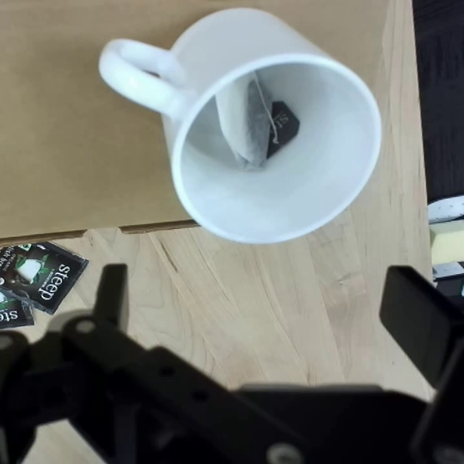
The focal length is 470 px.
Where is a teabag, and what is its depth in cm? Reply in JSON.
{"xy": [244, 98], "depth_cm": 22.0}
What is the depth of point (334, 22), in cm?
23.8
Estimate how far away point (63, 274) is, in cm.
41.0
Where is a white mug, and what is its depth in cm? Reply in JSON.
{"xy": [258, 207], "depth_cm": 20.8}
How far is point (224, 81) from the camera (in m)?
0.159
